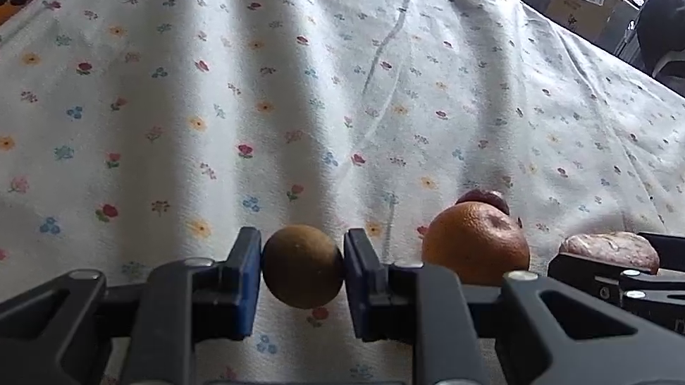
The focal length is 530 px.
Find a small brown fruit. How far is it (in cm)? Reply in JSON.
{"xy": [302, 266], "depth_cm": 13.6}
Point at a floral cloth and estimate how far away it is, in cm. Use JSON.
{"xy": [241, 41], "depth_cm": 28.6}
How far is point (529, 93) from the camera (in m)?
0.350
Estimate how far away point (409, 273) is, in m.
0.105
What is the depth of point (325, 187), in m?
0.216
